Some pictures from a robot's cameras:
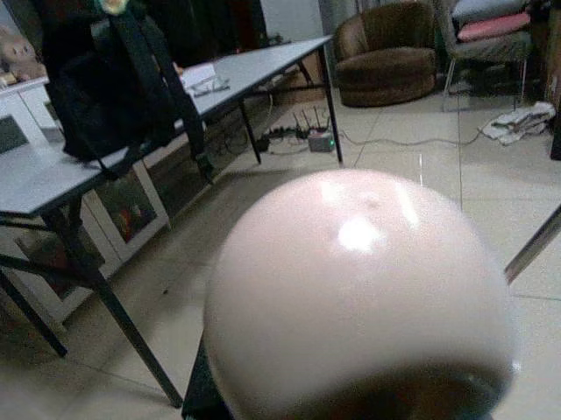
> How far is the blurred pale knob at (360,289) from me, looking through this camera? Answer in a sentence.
Its depth is about 0.063 meters.
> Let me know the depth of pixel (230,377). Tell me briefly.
Looks like 0.072 meters.
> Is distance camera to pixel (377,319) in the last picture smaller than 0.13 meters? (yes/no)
yes
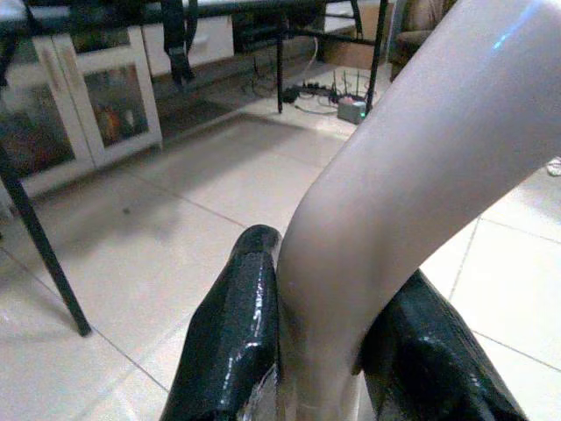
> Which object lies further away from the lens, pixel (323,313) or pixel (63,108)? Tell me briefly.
pixel (63,108)
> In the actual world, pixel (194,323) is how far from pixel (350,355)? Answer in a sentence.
The distance is about 0.031 meters.
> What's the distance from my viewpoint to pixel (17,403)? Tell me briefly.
Maybe 0.708 meters.
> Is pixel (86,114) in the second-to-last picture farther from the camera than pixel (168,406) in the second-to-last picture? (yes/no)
no
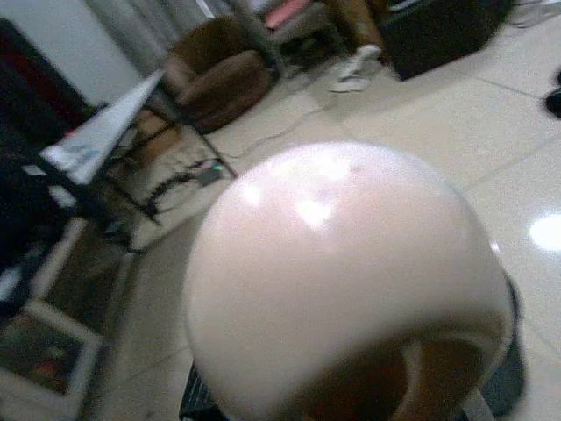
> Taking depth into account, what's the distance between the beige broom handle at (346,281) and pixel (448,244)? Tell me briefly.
0.058 meters
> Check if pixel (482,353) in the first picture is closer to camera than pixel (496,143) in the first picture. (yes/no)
yes
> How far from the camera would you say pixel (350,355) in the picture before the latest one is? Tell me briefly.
0.068 meters, roughly.
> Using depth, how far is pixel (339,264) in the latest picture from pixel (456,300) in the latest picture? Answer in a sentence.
The distance is about 0.027 meters.
